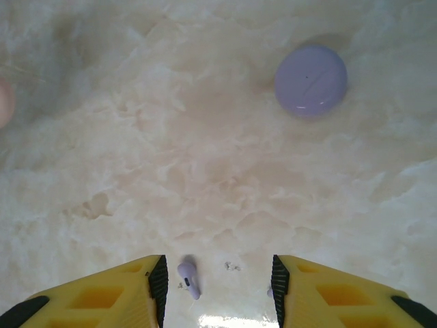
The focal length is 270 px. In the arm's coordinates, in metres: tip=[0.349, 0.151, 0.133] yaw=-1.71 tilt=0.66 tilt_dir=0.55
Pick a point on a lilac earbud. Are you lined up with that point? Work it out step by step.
Lilac earbud: at (189, 277)
Where the gripper would land if lowered vertically: (291, 219)
Gap right in the image ~ -0.084 m
Gap up in the image ~ -0.053 m
Image right, in the arm's axes = (cos(yaw), sin(yaw)) = (cos(-1.71), sin(-1.71)) = (-0.139, -0.990)
Image up, in the arm's axes = (-sin(yaw), cos(yaw)) = (0.990, -0.139)
Move = gap right * image right + gap up * image up = -0.084 * (-0.139, -0.990) + (-0.053) * (0.990, -0.139) = (-0.041, 0.091) m
Goal = tip + move = (0.349, 0.151) + (-0.041, 0.091) = (0.308, 0.242) m
Distance to move = sqrt((-0.041)**2 + 0.091**2) = 0.100 m
Lined up (within 0.02 m)? 0.100 >= 0.02, so no
